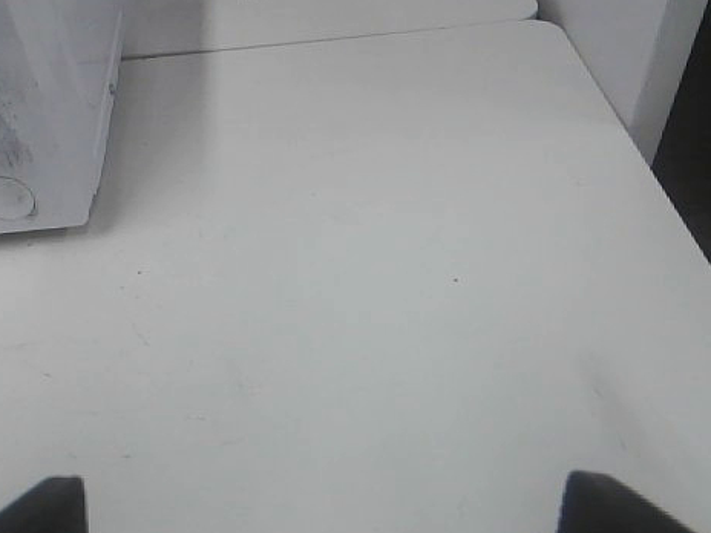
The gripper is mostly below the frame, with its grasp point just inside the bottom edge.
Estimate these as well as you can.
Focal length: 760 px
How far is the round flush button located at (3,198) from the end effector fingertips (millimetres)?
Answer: 443
